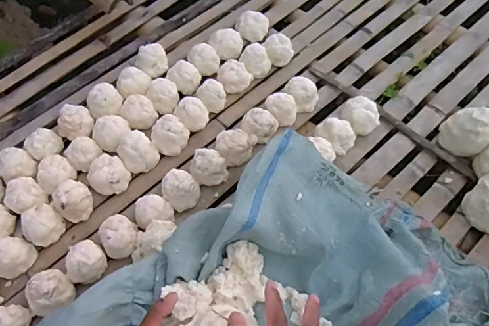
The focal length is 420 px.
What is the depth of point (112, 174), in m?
0.772
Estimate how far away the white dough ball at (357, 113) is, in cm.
88.5
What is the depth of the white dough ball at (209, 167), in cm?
80.8
